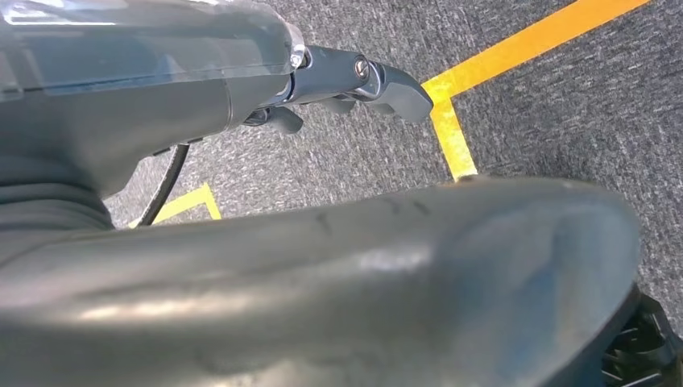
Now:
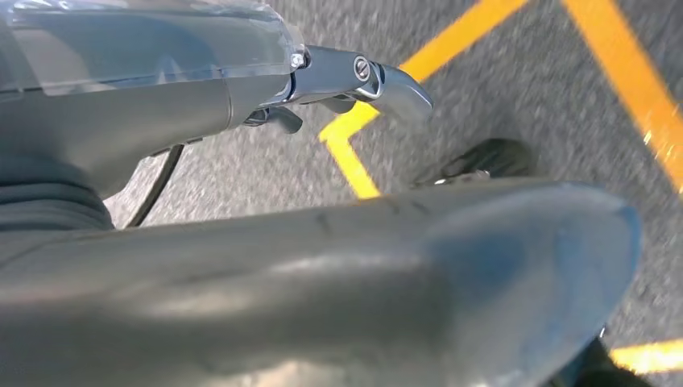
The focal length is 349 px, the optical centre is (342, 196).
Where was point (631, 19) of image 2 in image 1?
out of view
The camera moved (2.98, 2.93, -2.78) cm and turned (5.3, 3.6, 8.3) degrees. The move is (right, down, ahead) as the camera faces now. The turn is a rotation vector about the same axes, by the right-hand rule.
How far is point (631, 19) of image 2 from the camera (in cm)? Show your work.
In image 1: out of view, so can't triangulate
Depth by eye ≈ 44.1 cm
